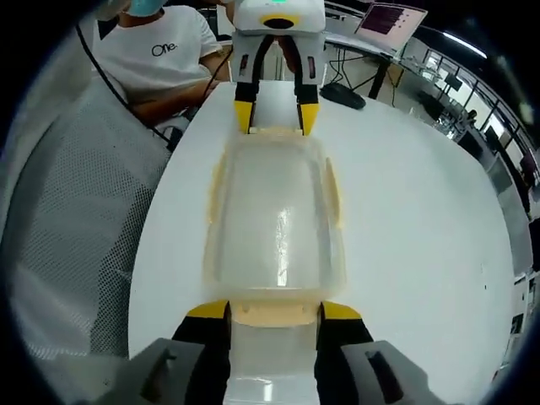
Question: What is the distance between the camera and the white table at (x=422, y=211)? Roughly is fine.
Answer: 8 inches

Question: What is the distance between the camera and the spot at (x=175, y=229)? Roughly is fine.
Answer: 7 inches

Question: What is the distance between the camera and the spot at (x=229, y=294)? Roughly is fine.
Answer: 6 inches

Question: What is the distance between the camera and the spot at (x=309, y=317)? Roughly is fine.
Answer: 4 inches

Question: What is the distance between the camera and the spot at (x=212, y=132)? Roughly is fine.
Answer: 9 inches

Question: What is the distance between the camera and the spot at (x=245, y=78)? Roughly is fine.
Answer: 6 inches

